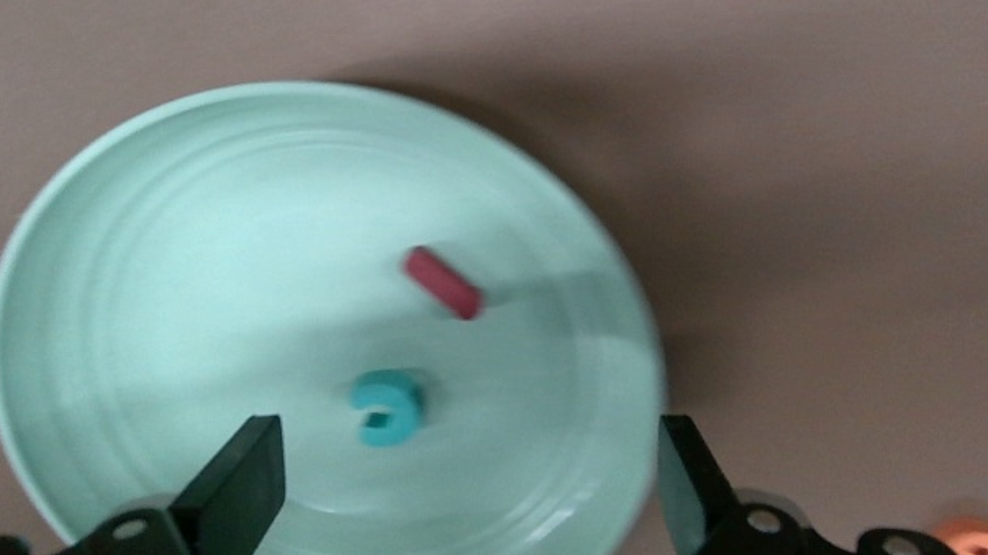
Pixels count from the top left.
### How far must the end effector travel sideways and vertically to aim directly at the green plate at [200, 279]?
8.6 centimeters left, 3.2 centimeters up

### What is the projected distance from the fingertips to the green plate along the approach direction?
3.3 centimeters

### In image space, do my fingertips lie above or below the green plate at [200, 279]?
below

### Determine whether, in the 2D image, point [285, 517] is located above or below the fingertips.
below

